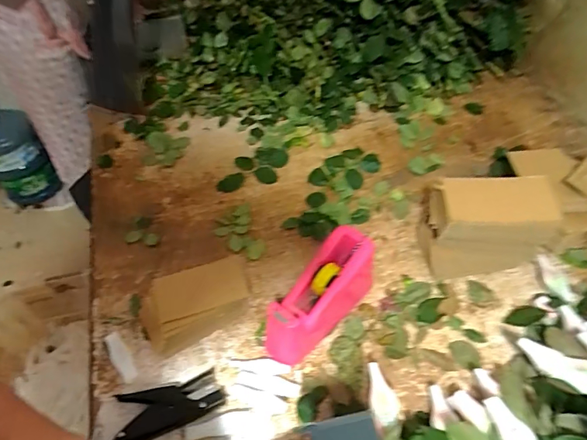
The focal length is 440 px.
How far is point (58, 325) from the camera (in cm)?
138.4

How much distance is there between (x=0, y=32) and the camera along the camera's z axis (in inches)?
40.00

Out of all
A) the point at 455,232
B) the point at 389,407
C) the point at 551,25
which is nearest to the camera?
the point at 389,407

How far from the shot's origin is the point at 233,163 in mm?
864

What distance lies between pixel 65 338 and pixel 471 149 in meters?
1.305

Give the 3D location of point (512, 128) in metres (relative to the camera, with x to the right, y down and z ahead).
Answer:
(0.446, -0.186, 0.909)

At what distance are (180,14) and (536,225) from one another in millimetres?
997

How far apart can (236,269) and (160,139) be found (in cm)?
38.7

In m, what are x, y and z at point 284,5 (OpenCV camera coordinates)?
(-0.024, -0.533, 1.089)

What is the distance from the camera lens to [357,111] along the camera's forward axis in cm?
93.7

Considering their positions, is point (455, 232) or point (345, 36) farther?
point (345, 36)

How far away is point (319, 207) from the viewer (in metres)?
0.783

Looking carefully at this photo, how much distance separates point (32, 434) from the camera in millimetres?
354

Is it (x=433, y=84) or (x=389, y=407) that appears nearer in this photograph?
(x=389, y=407)

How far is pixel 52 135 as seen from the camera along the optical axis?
120.1cm

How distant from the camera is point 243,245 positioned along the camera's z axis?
2.511ft

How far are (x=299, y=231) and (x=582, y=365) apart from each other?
1.429ft

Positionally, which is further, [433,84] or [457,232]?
[433,84]

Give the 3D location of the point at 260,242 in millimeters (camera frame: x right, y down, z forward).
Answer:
(-57, 40, 764)

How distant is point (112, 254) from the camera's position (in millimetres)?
760

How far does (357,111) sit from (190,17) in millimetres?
509

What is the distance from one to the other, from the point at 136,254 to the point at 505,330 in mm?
601

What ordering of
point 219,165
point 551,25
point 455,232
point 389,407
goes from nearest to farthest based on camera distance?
point 389,407, point 455,232, point 219,165, point 551,25
